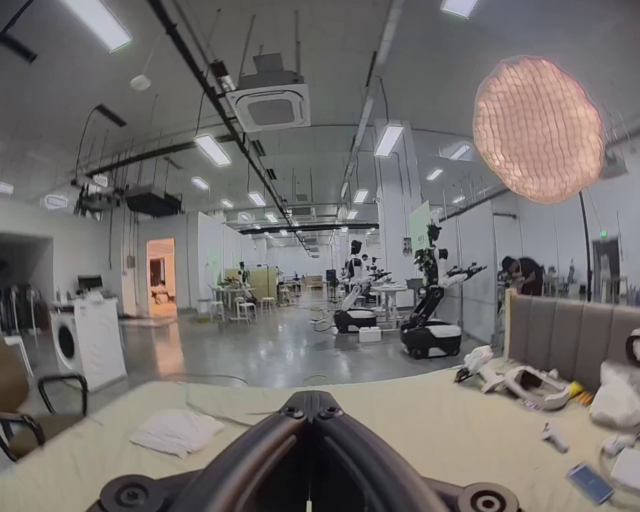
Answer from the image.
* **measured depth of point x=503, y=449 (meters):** 0.5
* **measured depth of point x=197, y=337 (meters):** 4.1
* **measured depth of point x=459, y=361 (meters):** 2.3
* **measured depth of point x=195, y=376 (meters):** 2.3
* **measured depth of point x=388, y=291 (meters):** 4.1
